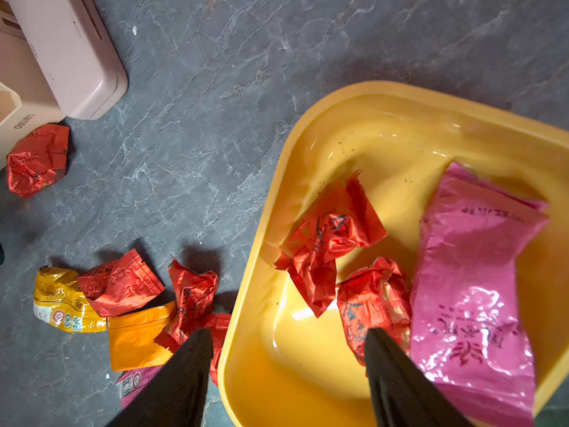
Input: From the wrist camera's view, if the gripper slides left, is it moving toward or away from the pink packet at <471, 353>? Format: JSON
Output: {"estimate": "away from"}
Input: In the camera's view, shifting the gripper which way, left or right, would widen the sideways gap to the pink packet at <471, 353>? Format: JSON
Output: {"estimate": "left"}
